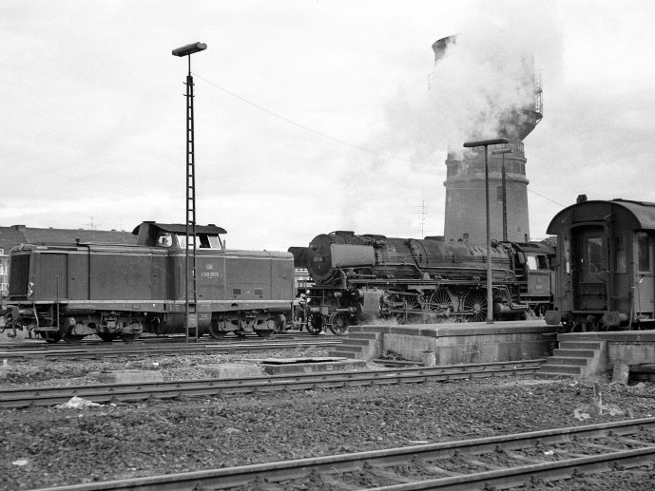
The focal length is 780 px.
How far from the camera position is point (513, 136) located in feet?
185

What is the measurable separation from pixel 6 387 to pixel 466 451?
7.92m

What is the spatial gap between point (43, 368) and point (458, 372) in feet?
25.8

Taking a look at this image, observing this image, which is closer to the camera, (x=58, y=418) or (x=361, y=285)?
(x=58, y=418)

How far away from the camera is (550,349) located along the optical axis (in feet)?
60.9

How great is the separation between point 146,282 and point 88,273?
1.68 m

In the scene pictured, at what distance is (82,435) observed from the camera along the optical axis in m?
8.09

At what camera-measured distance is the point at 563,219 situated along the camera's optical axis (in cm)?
1817

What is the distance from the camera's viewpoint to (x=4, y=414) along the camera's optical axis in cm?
955

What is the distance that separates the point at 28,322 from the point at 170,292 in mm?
3977

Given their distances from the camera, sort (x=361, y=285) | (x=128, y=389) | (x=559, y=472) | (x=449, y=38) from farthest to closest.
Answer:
(x=449, y=38), (x=361, y=285), (x=128, y=389), (x=559, y=472)

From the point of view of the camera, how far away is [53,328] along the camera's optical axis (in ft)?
66.4

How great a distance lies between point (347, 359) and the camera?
16173 mm

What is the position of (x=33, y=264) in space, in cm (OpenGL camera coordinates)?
(-769, -50, -2016)

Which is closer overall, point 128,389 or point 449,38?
point 128,389

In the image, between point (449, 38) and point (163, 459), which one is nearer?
point (163, 459)

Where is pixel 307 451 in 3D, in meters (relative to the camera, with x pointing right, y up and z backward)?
(-0.21, -2.12, -7.97)

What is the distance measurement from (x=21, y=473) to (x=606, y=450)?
5.92 m

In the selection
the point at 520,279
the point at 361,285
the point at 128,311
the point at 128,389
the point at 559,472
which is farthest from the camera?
the point at 520,279

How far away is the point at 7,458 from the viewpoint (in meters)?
7.30

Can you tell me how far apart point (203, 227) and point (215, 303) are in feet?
7.52

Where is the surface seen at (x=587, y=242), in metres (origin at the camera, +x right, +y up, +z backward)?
(5.93, 0.06, -17.94)

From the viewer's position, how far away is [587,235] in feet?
58.9
